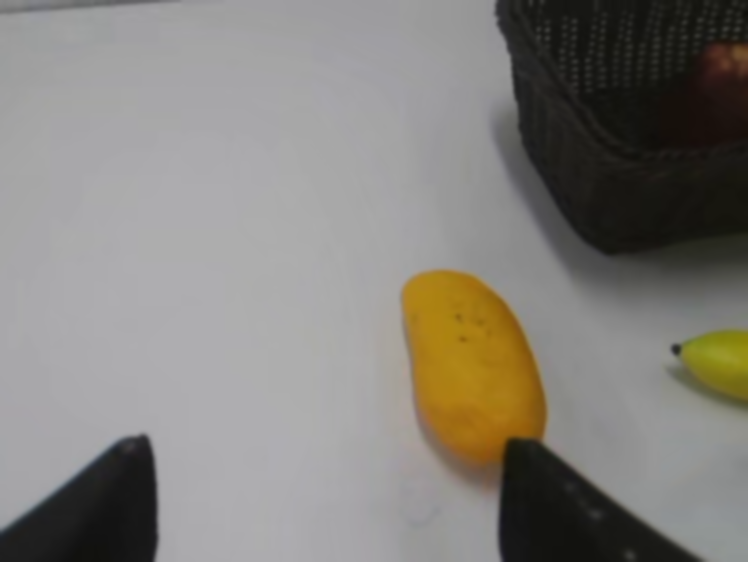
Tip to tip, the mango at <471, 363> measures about 11 cm.
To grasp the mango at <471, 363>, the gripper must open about 6 cm.
